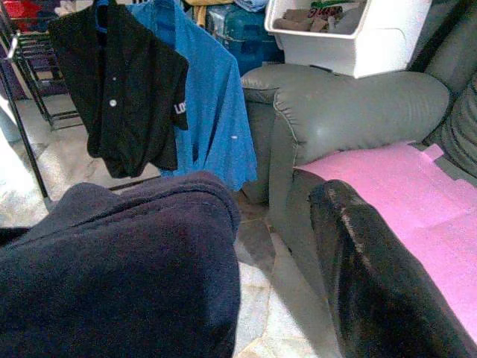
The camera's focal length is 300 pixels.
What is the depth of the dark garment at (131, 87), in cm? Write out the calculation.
True span ≈ 38.3 cm
Opposite edges: (107, 15), (158, 167)
Span in the image = √((158 − 107)² + (167 − 15)²) = 160 px
Distance from the camera = focal length × true span / span in the image = 300 × 38.3 / 160 = 71.8 cm
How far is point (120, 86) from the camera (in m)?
0.70
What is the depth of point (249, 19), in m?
1.01
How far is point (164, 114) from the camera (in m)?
0.73
